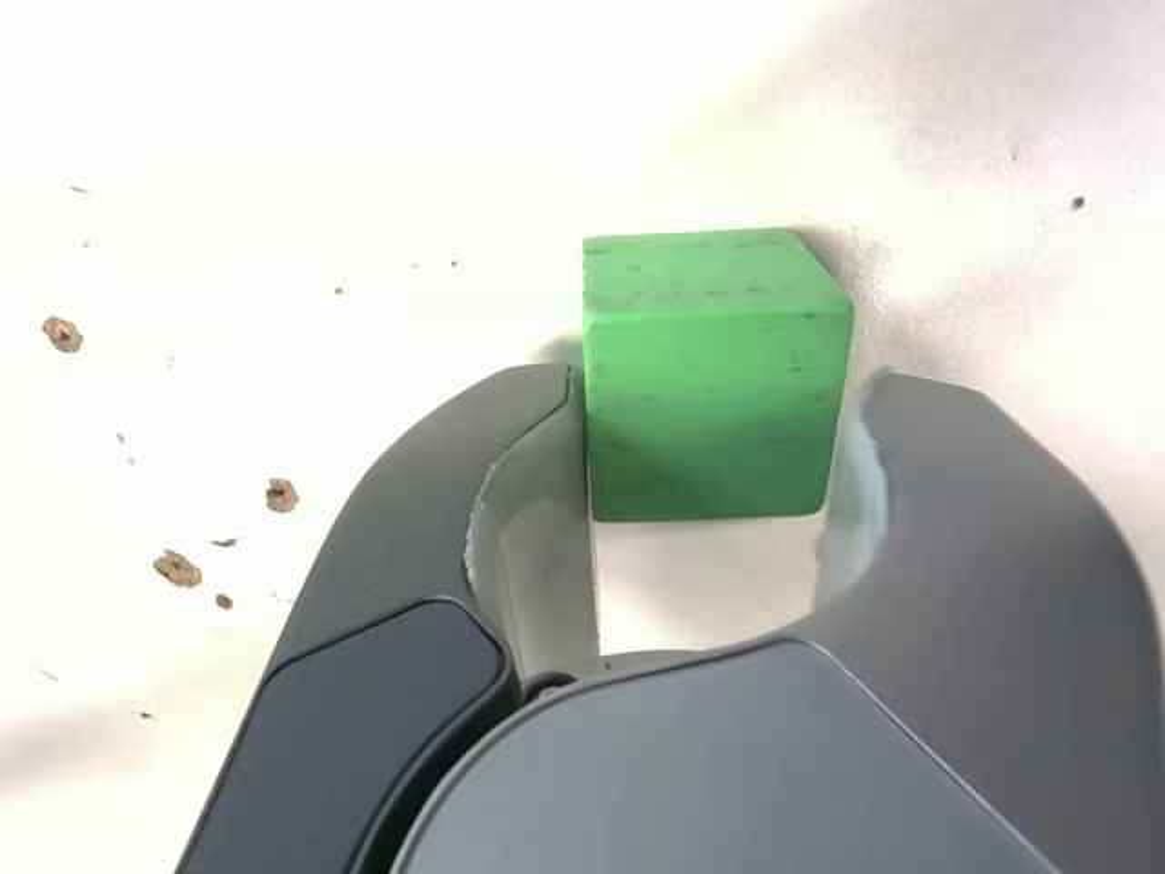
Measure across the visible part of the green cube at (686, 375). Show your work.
True span ≈ 3.8 cm
Endpoints: (587, 379), (845, 370)
Span in pixels = √((845 - 587)² + (379 - 370)²) = 258 px
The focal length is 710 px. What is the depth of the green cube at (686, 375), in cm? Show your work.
Distance from the camera = focal length · true span / span in pixels = 710 · 3.8 / 258 = 10.5 cm
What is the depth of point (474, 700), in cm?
6.3
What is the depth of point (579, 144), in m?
0.13
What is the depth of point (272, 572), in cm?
18.2
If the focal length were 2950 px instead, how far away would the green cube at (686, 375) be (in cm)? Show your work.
Distance from the camera = focal length · true span / span in pixels = 2950 · 3.8 / 258 = 43.4 cm
